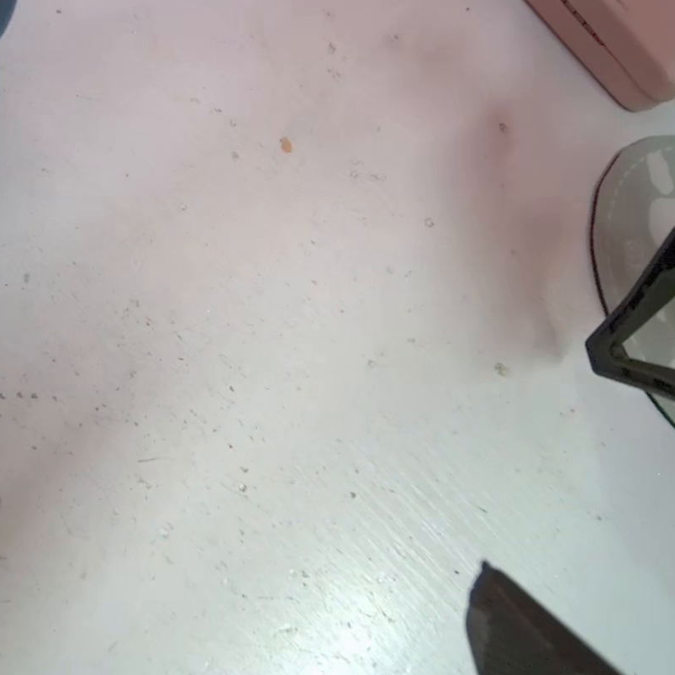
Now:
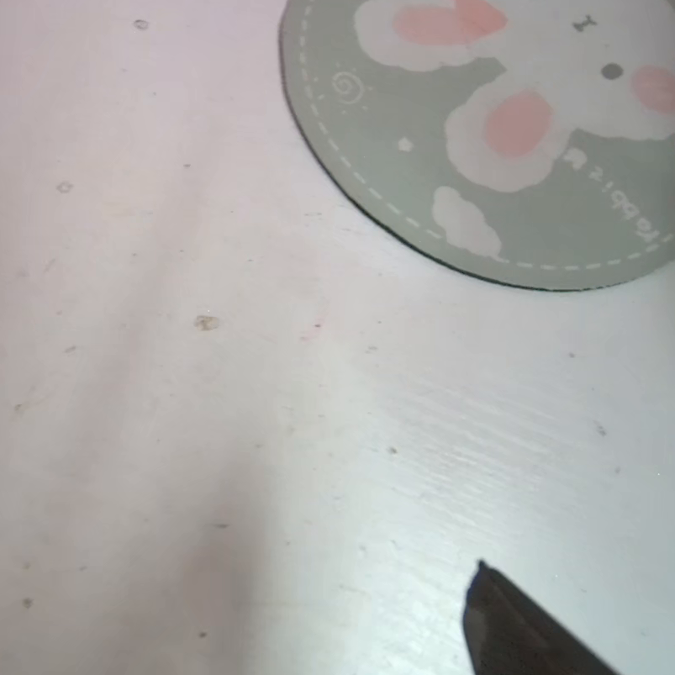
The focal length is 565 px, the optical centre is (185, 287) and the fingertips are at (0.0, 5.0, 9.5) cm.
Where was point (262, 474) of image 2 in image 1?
[514, 490]
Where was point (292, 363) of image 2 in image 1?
[550, 427]
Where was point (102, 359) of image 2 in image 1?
[430, 358]
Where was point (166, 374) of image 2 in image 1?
[468, 391]
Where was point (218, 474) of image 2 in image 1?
[487, 475]
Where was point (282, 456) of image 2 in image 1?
[530, 485]
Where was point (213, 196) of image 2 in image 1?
[526, 283]
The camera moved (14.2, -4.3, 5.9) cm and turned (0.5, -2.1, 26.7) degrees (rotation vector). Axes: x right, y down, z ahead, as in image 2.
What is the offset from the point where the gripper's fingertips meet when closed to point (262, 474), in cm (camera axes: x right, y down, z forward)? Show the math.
Same point in image 1: (514, 490)
Lens distortion: small
Corrected for the turn = (514, 490) rotated by (-0.5, 2.1, -26.7) degrees = (602, 321)
Disparity in x = 602 - 262 = 340 px
Pixels from centre = 602 - 185 = 417 px
Depth = (focal length * move right - pixels from centre * move ahead) / disparity = (565 * 14.2 - 417 * 5.9) / 340 = (8023 - 2460.3) / 340 = 5562.7 / 340 = 16.4 cm
Right of the camera ~ 2.2 cm
Down from the camera ~ 5.1 cm
Offset = (right, down, depth) - fingertips = (2.2, 5.1, 16.4) - (0.0, 5.0, 9.5) = (2.2, 0.1, 6.9) cm
Between the fingers? no
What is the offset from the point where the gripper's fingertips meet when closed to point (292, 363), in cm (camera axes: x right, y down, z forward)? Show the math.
Same point in image 1: (550, 427)
Lens distortion: small
Corrected for the turn = (550, 427) rotated by (-0.5, 2.1, -26.7) degrees = (606, 247)
Disparity in x = 606 - 292 = 314 px
Pixels from centre = 606 - 185 = 421 px
Depth = (focal length * move right - pixels from centre * move ahead) / disparity = (565 * 14.2 - 421 * 5.9) / 314 = (8023 - 2483.9) / 314 = 5539.1 / 314 = 17.6 cm
Right of the camera ~ 3.3 cm
Down from the camera ~ 2.2 cm
Offset = (right, down, depth) - fingertips = (3.3, 2.2, 17.6) - (0.0, 5.0, 9.5) = (3.3, -2.8, 8.1) cm
Between the fingers? no
